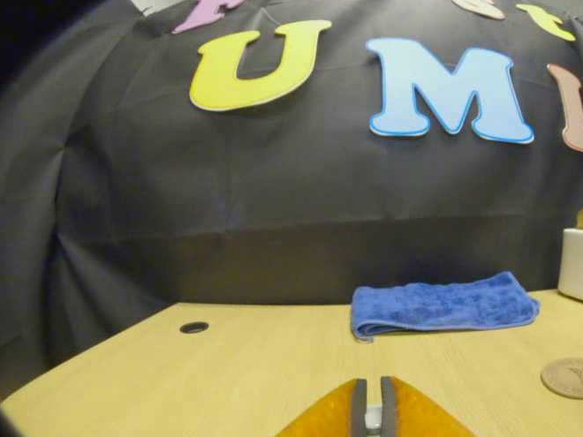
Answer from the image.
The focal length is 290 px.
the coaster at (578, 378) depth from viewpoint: 12 cm
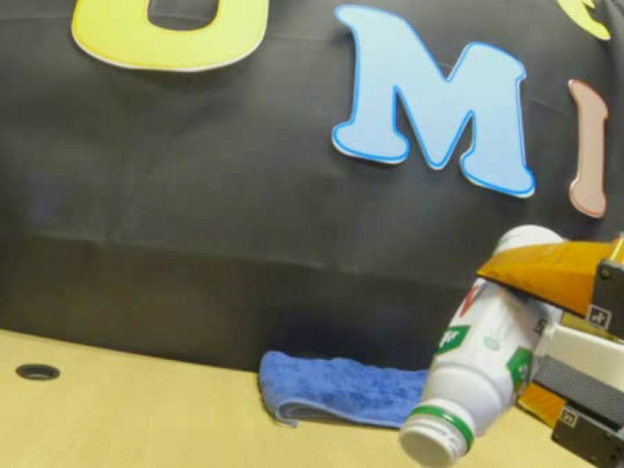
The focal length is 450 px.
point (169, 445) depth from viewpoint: 35 cm
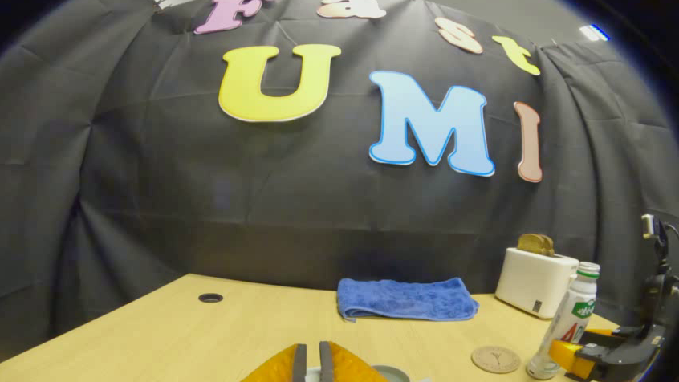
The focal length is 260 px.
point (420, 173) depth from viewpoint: 67 cm
